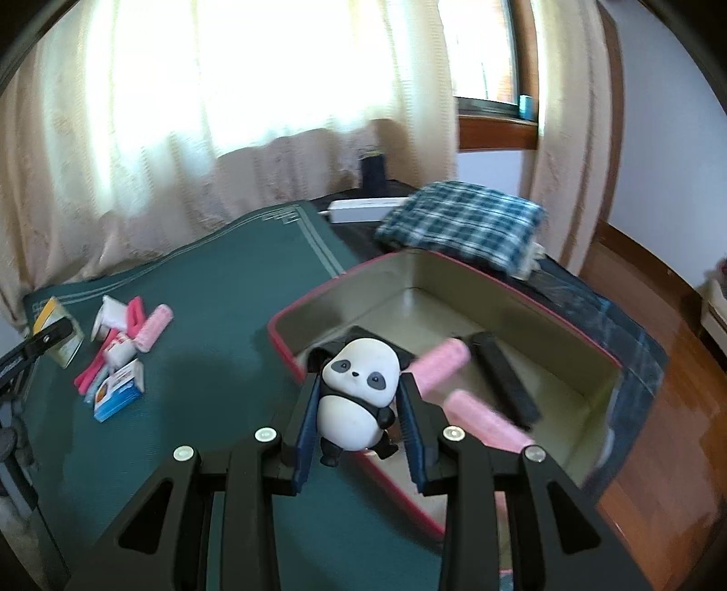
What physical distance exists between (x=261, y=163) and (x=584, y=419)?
650 mm

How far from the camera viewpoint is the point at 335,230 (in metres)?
0.46

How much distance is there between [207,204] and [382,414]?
1.800ft

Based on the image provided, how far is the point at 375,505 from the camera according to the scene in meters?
0.16

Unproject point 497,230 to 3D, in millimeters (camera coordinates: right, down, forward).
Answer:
(162, -92, 286)

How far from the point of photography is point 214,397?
0.24 m

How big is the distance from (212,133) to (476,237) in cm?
49.6

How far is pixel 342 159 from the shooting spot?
0.56 meters

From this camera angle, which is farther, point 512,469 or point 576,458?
point 576,458

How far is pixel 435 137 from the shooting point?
0.49 metres

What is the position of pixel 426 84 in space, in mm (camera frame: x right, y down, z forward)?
(138, -449, 409)

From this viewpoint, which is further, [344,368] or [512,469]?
[344,368]

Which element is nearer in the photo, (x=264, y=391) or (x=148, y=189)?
(x=264, y=391)

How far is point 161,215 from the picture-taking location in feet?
1.43

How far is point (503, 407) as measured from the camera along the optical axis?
0.604ft

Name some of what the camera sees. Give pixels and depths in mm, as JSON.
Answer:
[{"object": "dark bottle", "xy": [373, 171], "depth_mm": 492}, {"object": "folded plaid cloth", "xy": [464, 223], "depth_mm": 316}, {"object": "black bar", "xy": [502, 382], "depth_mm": 185}, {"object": "red tin box", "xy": [500, 291], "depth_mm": 229}, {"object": "panda figurine", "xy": [357, 396], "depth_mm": 103}, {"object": "white flat box", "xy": [364, 207], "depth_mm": 465}]

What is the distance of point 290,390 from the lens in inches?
9.41

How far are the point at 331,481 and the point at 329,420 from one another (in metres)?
0.11
